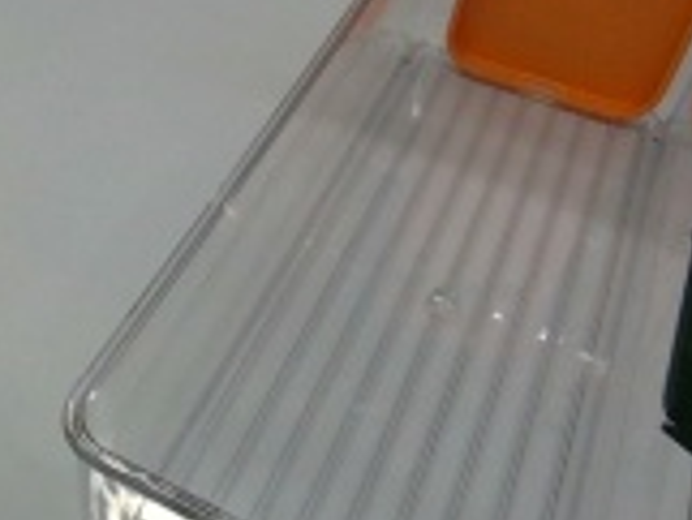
Does the camera see point (152, 122) at a greater distance than point (479, 397)? Return JSON.
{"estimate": true}
quick q: point (599, 32) farther from cam than point (221, 354)? Return JSON.
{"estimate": true}
What's the distance from my viewpoint to point (294, 2), in inches? Roughly is fine. Return JSON.
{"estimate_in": 15}
Straight-line distance, point (221, 354) to point (479, 397), in inches? Roughly is fine. Return JSON.
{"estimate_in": 3}
